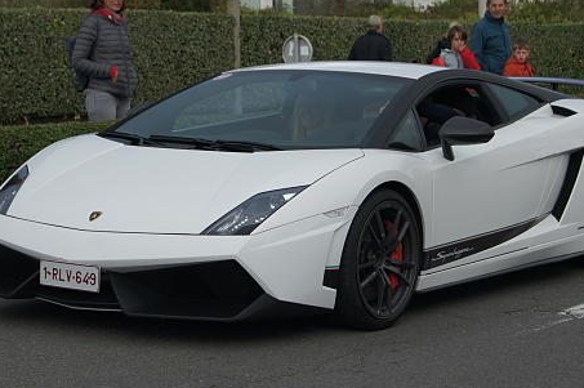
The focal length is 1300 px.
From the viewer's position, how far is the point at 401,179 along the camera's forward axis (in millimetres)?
6281

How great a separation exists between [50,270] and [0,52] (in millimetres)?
18302

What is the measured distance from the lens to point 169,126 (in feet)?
22.9

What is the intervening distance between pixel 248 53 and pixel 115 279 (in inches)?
824

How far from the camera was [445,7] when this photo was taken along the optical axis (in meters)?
56.5

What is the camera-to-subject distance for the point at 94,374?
5.33m

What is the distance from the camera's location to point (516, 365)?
5.59 metres

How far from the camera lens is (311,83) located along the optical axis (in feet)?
22.9

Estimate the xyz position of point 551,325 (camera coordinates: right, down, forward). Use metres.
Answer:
(1.27, 0.64, 6.40)

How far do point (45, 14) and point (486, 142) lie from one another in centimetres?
1827

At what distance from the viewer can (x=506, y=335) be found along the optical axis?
616cm

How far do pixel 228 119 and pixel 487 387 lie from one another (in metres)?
2.35

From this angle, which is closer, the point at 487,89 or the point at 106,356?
the point at 106,356

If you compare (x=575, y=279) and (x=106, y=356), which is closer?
(x=106, y=356)

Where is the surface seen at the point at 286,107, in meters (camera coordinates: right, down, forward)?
(-0.03, -0.45, 6.80)

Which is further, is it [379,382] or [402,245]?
[402,245]

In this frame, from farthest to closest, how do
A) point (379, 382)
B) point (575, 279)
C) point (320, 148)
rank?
point (575, 279) > point (320, 148) > point (379, 382)

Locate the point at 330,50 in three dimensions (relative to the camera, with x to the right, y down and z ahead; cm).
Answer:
(83, -307, 2790)

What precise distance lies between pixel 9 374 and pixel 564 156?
3675 millimetres

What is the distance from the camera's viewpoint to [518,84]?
7826 millimetres

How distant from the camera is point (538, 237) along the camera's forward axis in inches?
290

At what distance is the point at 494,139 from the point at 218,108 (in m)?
1.52

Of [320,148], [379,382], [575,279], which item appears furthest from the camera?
[575,279]
